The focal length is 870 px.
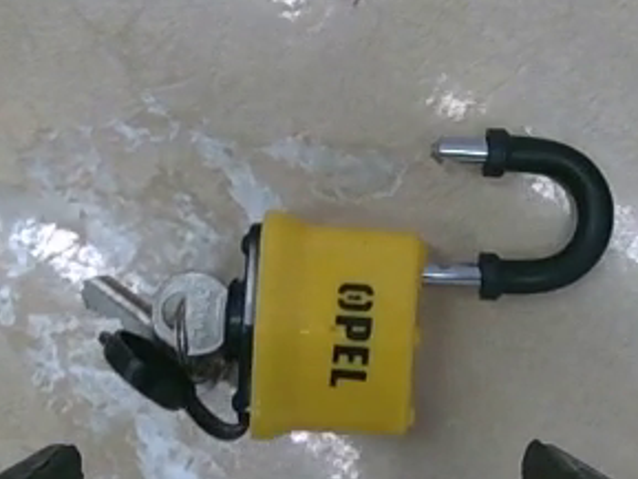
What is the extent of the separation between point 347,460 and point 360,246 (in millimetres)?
59

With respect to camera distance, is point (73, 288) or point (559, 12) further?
point (73, 288)

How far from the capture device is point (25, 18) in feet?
0.693

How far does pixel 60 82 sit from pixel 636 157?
13.3 cm

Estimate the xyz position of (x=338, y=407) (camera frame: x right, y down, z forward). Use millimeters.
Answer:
(4, 35, 179)

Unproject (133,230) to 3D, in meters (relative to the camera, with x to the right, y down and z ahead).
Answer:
(-0.045, -0.002, 0.211)

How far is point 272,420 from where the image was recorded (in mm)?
179

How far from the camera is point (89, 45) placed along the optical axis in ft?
0.687

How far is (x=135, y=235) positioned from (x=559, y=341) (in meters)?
0.103

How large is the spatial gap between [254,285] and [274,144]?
0.129 feet

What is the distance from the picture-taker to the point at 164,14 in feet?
0.677

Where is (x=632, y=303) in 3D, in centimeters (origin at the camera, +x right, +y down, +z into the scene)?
(7.0, 1.5, 19.6)

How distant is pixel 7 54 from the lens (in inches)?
8.36

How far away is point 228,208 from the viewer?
0.208 meters

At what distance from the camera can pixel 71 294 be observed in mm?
215

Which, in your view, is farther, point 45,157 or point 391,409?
point 45,157

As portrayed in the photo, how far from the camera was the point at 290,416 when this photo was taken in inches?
7.06

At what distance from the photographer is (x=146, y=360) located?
189 mm

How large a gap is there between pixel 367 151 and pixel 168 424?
0.083m

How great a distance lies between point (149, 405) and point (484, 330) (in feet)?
0.278
